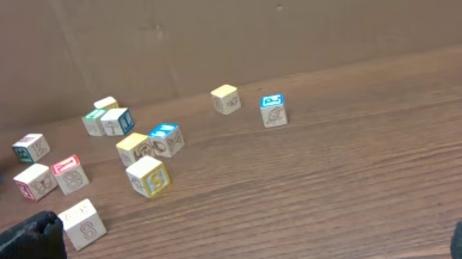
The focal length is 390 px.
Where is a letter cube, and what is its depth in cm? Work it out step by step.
Position in the image: (30, 148)
Endpoints: (18, 158), (43, 139)
Span in pixels = sqrt((43 - 18)**2 + (158 - 139)**2) = 31 px
Physical span ~ 4.2 cm
Depth = focal length * physical span / span in pixels = 390 * 4.2 / 31 = 52.8 cm
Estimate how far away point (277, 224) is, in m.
0.342
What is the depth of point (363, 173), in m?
0.378
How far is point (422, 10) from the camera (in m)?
0.583
